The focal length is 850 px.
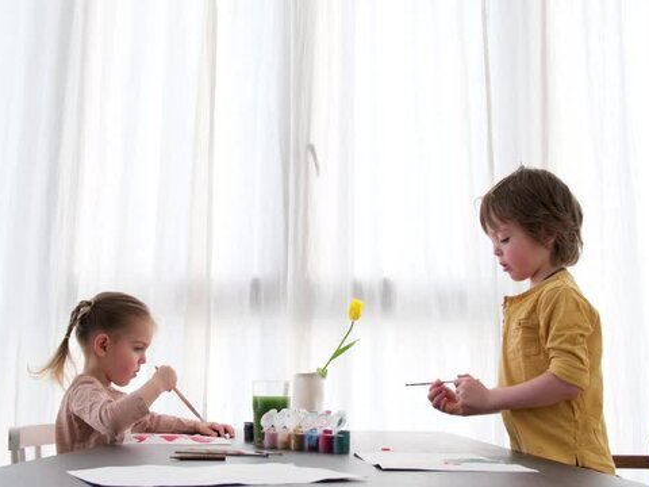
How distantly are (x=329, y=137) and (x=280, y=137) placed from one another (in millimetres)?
153

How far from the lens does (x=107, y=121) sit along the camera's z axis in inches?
106

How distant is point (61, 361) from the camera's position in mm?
1906

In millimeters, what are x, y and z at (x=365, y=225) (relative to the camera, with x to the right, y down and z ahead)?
(129, -57, 2659)

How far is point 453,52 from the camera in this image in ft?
8.95

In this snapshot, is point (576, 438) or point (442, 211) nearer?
point (576, 438)

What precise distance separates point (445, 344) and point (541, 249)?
37.6 inches

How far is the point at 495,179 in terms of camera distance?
2.69 m

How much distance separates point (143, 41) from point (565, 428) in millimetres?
1866

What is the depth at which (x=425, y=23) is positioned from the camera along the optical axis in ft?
9.00

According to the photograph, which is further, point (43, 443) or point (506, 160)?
point (506, 160)

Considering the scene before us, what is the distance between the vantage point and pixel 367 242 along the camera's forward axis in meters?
2.65

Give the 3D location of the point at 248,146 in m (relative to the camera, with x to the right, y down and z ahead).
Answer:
(-0.24, -0.30, 2.67)

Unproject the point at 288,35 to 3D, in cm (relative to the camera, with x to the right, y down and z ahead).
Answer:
(-11, -67, 272)

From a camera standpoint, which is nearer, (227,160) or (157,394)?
(157,394)

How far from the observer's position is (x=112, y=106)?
271cm

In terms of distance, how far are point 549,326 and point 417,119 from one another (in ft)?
4.18

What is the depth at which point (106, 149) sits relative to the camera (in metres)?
2.69

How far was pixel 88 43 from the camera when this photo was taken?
9.05 ft

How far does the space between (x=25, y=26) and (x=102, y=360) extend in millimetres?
1461

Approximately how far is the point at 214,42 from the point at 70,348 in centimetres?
106
